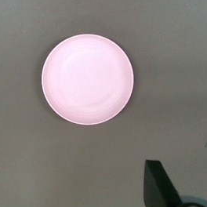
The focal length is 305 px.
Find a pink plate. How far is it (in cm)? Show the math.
Location: (88, 79)
Endpoints: (41, 79), (133, 79)
Apparent size = 133 - 41 = 92 px
Physical size: about 20.1 cm
Distance from the camera = focal length * physical size / apparent size = 305 * 20.1 / 92 = 66.6 cm
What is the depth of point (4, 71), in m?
0.68
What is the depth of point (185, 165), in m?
0.71
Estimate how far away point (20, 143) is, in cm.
70.0
